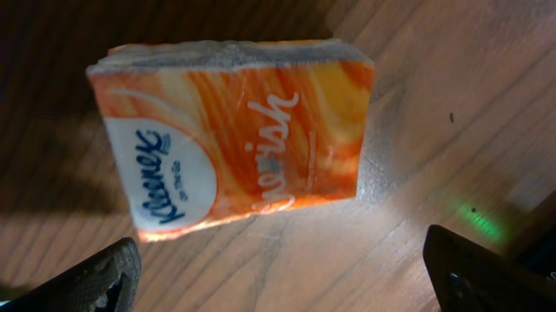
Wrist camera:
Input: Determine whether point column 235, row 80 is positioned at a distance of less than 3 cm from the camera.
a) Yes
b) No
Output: b
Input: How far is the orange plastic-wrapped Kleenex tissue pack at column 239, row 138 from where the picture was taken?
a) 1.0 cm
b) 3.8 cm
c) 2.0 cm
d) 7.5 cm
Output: d
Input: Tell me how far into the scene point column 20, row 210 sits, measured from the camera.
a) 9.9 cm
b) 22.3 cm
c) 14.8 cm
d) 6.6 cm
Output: a
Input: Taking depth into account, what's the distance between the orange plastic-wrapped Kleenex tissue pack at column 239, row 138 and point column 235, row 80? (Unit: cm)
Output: 1.5 cm
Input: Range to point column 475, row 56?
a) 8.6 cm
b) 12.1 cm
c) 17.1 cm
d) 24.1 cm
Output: b
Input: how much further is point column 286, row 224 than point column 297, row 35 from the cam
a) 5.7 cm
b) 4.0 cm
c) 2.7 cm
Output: b
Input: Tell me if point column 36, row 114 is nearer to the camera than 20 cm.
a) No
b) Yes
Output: b
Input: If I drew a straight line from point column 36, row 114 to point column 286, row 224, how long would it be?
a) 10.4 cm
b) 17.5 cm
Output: a
